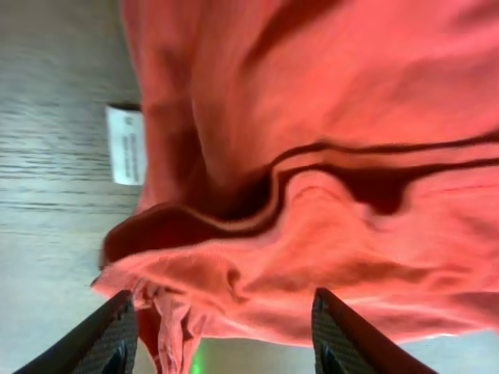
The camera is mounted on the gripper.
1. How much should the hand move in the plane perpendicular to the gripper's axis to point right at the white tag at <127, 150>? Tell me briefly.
You'd go 3.4 centimeters left and 3.1 centimeters up.
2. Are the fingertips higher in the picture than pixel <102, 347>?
Yes.
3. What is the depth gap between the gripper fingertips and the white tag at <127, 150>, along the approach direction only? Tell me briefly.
4.2 centimeters.
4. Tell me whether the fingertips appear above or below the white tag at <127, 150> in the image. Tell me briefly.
In the image, the fingertips are below the white tag at <127, 150>.
